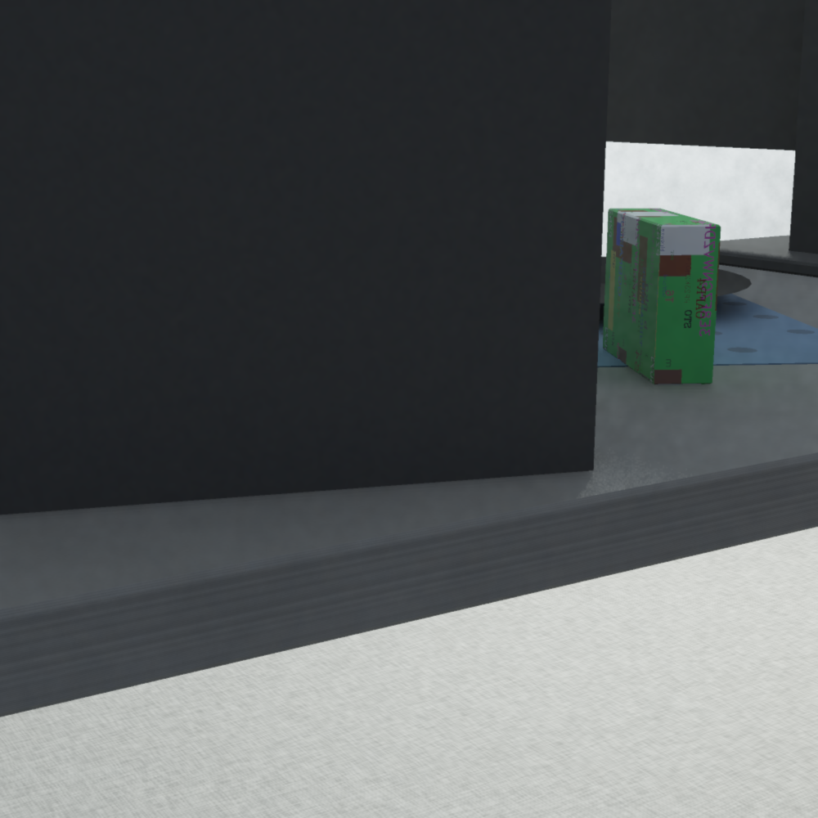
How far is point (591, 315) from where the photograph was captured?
1.591 ft

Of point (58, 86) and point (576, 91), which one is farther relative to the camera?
point (576, 91)

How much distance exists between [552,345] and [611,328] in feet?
0.777

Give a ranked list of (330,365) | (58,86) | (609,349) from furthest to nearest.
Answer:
(609,349) > (330,365) > (58,86)

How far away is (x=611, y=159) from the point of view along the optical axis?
3.393m

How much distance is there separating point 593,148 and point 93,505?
0.200 metres

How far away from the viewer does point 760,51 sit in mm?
1141

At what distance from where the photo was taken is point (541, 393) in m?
0.486

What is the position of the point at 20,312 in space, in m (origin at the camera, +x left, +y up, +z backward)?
(0.117, 0.029, -0.429)

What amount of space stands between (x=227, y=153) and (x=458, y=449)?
125mm

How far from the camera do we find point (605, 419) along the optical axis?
1.900 ft

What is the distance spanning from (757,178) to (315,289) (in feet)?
10.349

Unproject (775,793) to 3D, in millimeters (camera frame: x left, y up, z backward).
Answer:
(-442, -464, -1720)

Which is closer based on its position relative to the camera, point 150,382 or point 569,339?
point 150,382

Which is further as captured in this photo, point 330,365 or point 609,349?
point 609,349

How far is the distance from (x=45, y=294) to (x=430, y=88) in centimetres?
13.6

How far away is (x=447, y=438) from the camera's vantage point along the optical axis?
479 millimetres

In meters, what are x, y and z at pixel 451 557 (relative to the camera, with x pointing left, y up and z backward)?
(-0.013, -0.046, -0.439)

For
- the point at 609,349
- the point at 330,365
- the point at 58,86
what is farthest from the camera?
the point at 609,349

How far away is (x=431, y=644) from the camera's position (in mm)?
2171

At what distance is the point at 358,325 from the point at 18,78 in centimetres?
12.8

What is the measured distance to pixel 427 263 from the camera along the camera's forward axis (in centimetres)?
46.4

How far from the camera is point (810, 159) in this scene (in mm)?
1084
